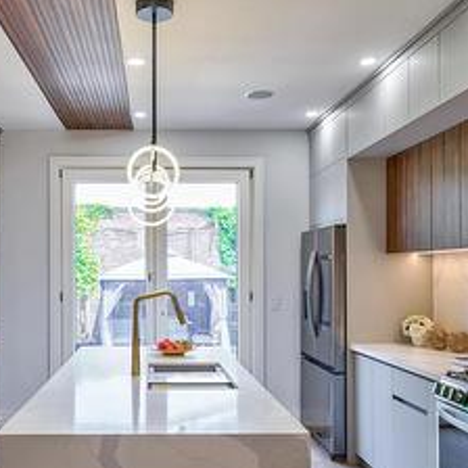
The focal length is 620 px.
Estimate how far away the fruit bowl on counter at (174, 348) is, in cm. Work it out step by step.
Edge pixels: (156, 347), (193, 347)
True size: about 21.1 cm
Size in pixels = 193 - 156 = 37 px
Depth = focal length * true size / size in pixels = 620 * 21.1 / 37 = 353.6 cm
